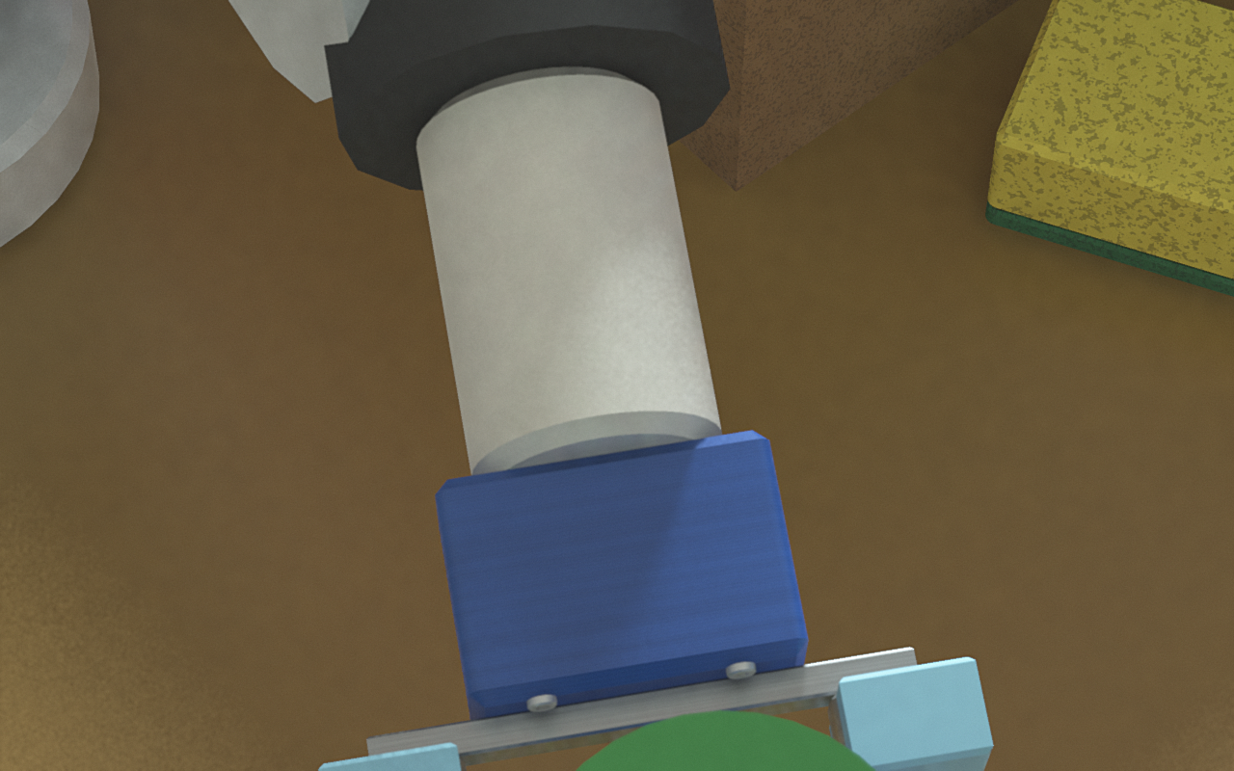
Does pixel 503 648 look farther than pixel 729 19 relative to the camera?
No

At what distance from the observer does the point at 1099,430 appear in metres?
0.978

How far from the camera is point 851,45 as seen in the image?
3.320 feet

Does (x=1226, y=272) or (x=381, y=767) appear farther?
(x=1226, y=272)

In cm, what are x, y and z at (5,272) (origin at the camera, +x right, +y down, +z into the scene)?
(-15.6, -2.9, 100.3)

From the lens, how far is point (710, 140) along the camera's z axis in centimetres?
101.6

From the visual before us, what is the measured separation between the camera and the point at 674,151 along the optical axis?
3.375 feet

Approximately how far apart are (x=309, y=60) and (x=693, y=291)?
0.288 feet

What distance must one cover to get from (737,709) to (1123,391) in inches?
13.38

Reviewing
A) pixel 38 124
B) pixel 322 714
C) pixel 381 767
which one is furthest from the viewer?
pixel 38 124

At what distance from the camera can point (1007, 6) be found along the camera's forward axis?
1058 mm

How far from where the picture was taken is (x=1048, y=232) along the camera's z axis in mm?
1009

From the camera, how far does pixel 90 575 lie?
95.0 centimetres

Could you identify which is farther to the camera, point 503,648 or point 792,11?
point 792,11

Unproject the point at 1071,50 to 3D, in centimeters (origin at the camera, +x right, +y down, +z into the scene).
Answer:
(11.6, -8.5, 100.4)

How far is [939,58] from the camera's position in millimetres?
1048

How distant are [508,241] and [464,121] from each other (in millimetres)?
25

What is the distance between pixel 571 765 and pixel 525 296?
26.9cm

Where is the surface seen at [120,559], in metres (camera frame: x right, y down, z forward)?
(-0.120, 0.042, 0.953)

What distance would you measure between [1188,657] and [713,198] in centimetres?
17.8

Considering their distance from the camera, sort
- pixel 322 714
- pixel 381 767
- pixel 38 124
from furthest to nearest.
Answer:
pixel 38 124, pixel 322 714, pixel 381 767

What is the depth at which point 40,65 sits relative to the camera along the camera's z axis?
99.8 centimetres

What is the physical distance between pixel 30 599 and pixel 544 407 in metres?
0.311
